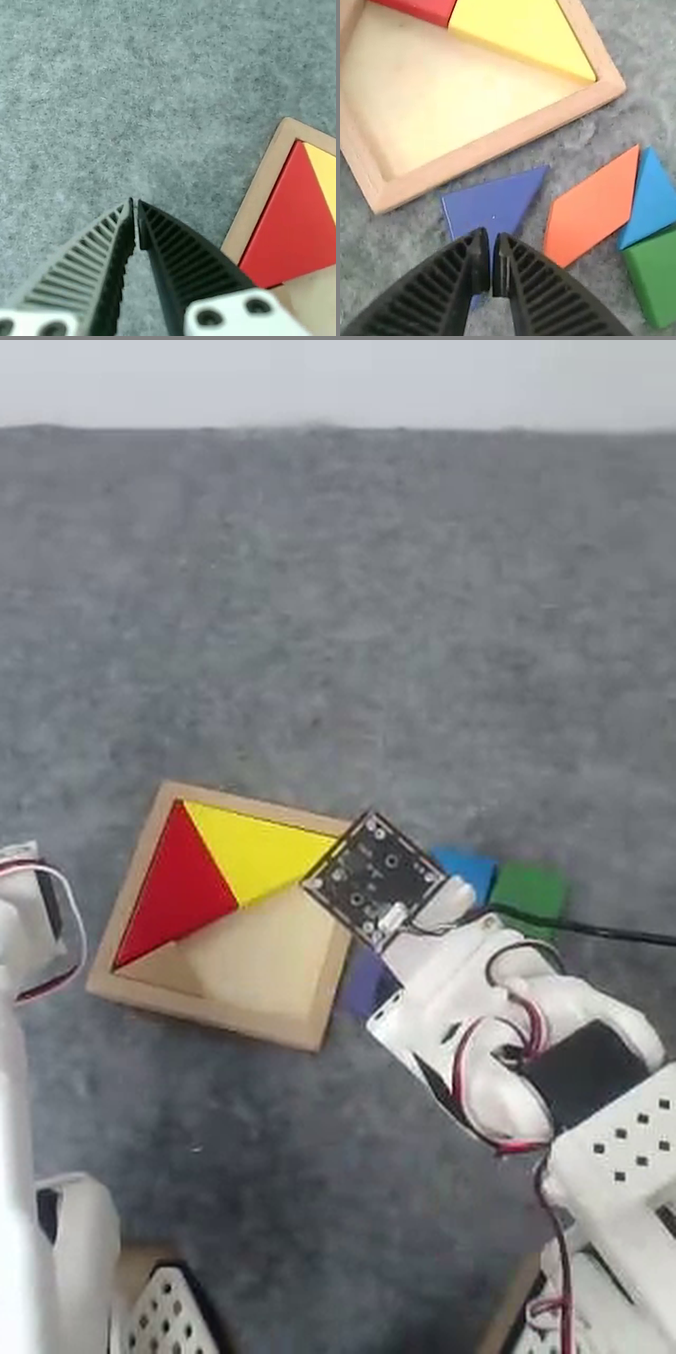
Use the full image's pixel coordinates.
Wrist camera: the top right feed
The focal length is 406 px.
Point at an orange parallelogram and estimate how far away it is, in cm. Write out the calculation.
Location: (594, 208)
Edges: (544, 245), (636, 178)
Size in pixels = sqrt((636 - 544)^2 + (245 - 178)^2) = 114 px
Real size: about 5.1 cm
Depth = focal length * real size / size in pixels = 406 * 5.1 / 114 = 18.2 cm
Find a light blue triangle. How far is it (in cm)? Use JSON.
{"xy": [653, 198], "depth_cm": 18.1}
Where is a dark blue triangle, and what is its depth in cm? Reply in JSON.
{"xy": [493, 206], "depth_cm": 17.0}
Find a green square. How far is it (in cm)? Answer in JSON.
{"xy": [671, 274], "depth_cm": 17.6}
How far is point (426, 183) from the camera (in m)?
0.165
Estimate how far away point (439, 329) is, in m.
0.086
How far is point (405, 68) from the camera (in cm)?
17.6
